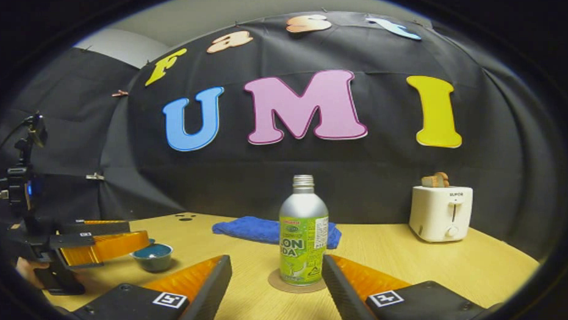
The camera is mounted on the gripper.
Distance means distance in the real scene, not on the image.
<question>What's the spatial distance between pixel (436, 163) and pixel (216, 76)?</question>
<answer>I'd say 87.3 cm.</answer>
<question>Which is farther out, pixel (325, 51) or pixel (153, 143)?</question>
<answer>It would be pixel (153, 143).</answer>
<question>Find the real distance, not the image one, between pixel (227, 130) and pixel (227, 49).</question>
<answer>42.1 cm or so.</answer>
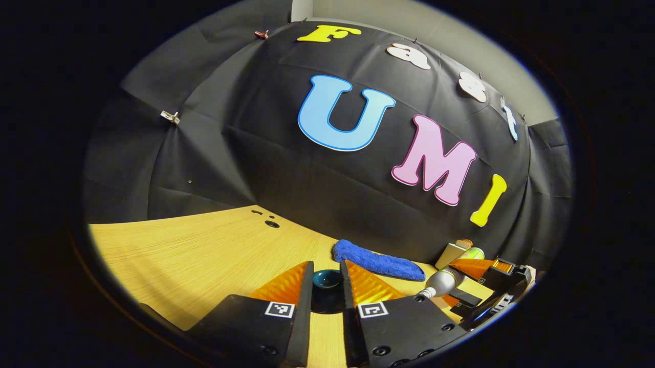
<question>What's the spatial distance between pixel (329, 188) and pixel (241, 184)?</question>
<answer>I'd say 36.2 cm.</answer>
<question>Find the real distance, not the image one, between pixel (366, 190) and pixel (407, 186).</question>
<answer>15.5 cm or so.</answer>
